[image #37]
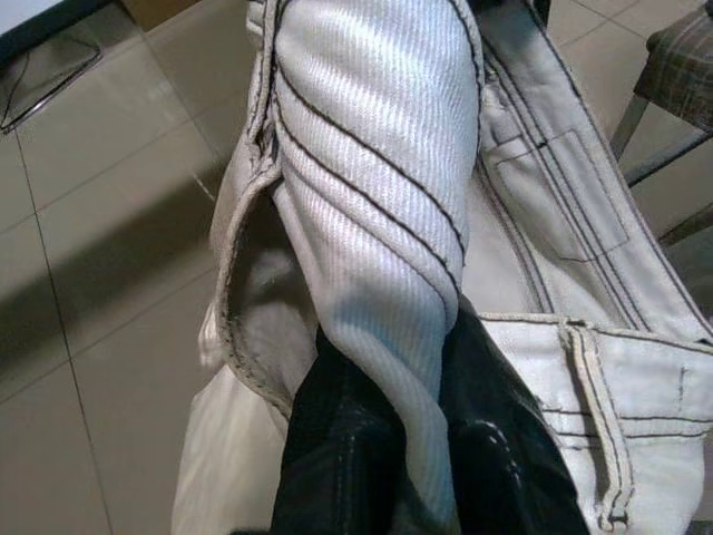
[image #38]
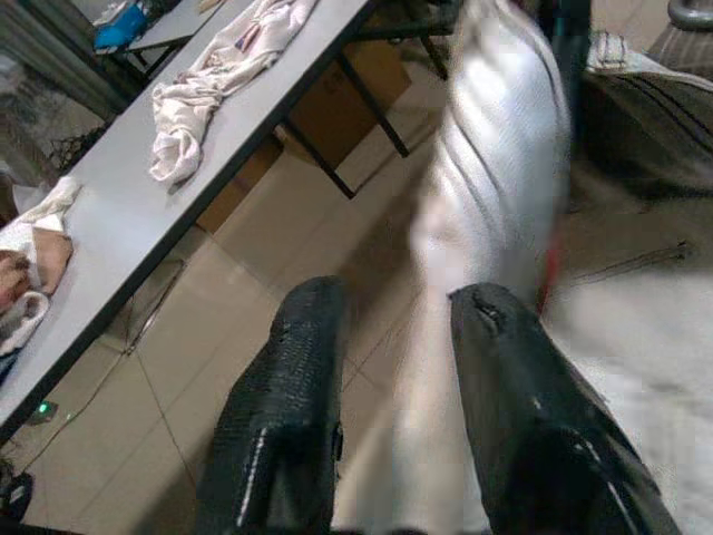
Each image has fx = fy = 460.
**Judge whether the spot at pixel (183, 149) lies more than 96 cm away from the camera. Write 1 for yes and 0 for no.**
0

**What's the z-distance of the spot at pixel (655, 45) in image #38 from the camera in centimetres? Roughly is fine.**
70 cm, roughly.

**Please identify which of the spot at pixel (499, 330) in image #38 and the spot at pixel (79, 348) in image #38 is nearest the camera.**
The spot at pixel (499, 330) in image #38 is in front.

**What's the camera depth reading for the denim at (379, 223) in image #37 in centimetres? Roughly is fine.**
6 cm.

